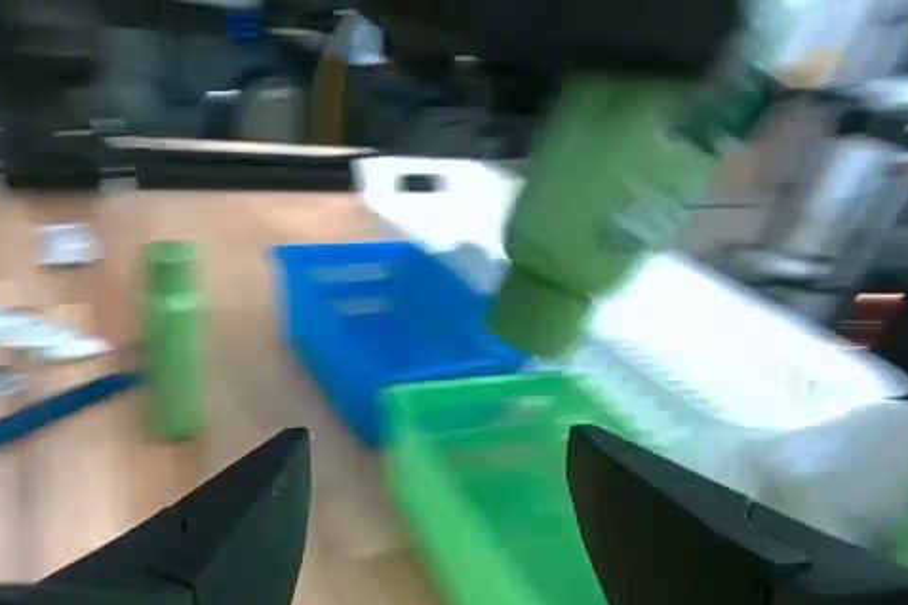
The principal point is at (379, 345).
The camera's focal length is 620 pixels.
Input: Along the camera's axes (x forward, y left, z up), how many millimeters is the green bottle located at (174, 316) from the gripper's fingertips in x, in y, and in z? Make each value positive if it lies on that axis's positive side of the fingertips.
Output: 166, 107, 30
